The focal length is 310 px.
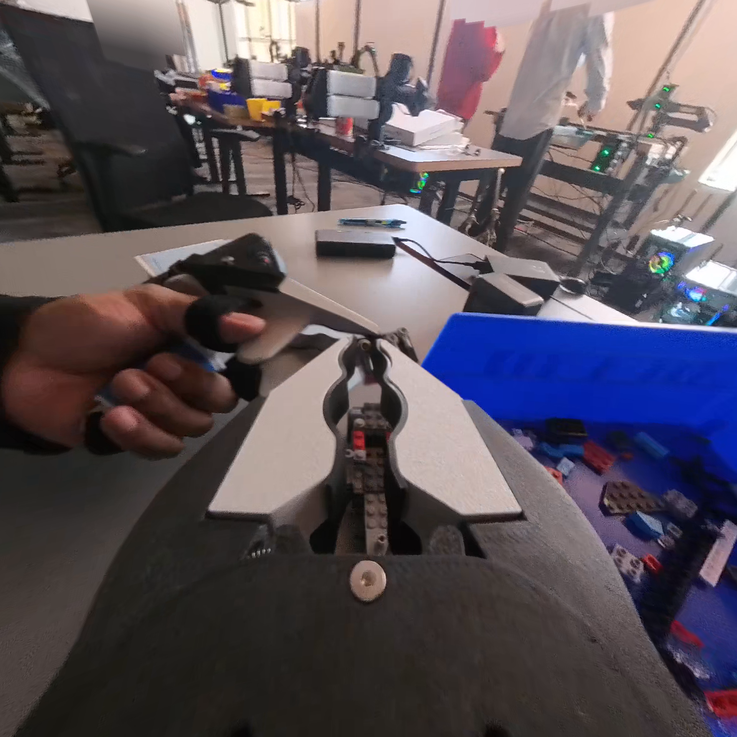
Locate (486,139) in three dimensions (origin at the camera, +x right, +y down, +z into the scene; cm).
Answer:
(133.7, -260.7, 351.4)

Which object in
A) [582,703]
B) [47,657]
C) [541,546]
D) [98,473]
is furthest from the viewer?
[98,473]

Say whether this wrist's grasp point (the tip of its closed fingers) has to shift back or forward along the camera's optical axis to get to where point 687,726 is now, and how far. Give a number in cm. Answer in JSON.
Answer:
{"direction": "back", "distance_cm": 11.2}

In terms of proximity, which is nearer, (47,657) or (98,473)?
(47,657)

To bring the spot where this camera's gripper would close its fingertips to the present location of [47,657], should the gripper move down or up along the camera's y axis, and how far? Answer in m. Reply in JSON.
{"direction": "down", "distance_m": 0.153}

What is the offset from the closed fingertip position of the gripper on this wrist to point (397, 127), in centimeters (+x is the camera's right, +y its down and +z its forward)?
(12.9, -103.5, 119.3)

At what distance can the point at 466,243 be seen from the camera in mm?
601

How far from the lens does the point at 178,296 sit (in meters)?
0.170

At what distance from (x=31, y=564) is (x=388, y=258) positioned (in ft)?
1.641

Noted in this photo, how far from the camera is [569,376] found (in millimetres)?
256

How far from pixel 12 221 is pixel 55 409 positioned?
2.350m

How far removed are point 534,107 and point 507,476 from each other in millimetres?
2584

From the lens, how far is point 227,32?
4649 mm

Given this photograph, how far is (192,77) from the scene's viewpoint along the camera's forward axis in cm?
326.5

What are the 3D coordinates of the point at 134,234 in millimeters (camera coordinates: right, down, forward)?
(-359, -205, 475)

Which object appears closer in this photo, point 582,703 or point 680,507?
point 582,703

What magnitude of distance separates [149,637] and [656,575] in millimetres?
276

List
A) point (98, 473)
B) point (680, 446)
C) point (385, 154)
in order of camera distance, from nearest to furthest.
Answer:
1. point (98, 473)
2. point (680, 446)
3. point (385, 154)

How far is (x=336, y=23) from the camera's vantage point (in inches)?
149.80

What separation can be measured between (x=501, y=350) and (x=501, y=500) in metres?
0.189

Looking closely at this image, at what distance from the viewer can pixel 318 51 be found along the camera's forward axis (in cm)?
402.8

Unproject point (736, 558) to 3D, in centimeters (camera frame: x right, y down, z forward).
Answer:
(25.3, 13.1, 21.3)

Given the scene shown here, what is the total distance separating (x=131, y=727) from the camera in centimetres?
3.7

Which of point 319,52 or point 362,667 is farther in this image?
point 319,52

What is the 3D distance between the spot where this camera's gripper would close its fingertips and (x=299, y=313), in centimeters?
5.3

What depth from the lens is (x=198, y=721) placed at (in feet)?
0.123

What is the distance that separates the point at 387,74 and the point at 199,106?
6.586 feet
